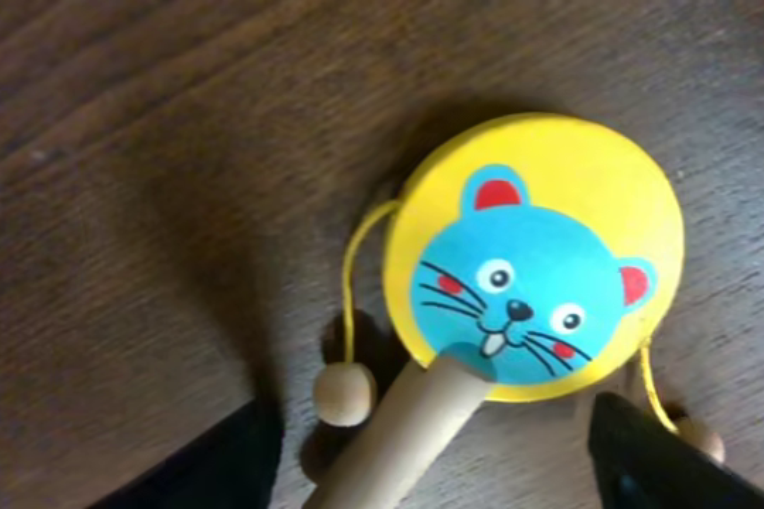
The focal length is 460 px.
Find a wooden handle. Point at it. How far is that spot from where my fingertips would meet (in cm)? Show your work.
Where the fingertips would meet: at (433, 417), depth ≈ 9.5 cm
Wooden handle: at (411, 430), depth ≈ 8.2 cm
Ahead = object depth − fingertip depth = 8.2 − 9.5 = -1.3 cm
Right of the fingertips ≈ -0.4 cm
Down from the fingertips ≈ -0.2 cm
Total distance = √(ahead² + right² + down²) = √((-1.3)² + (-0.4)² + (-0.2)²) = 1.4 cm
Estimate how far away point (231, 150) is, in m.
0.073
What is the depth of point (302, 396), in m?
0.096
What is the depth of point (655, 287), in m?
0.077
